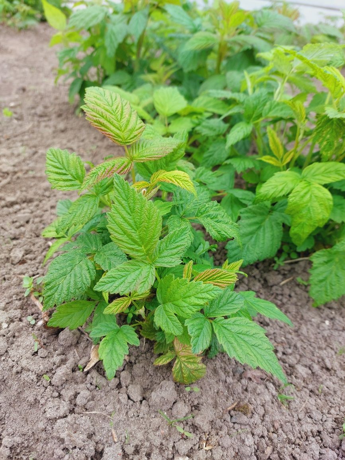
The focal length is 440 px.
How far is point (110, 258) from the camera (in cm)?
47.8
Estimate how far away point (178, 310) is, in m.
0.440
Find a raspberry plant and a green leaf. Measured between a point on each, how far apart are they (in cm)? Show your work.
Raspberry plant: at (146, 253), depth ≈ 45.3 cm
Green leaf: at (133, 221), depth ≈ 44.0 cm
Gap across the image ≈ 3.5 cm
Depth gap = 45.3 - 44.0 = 1.3 cm
Distance = √(gap across the image² + depth gap²) = √(3.5² + 1.3²) = 3.7 cm
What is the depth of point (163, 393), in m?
0.495
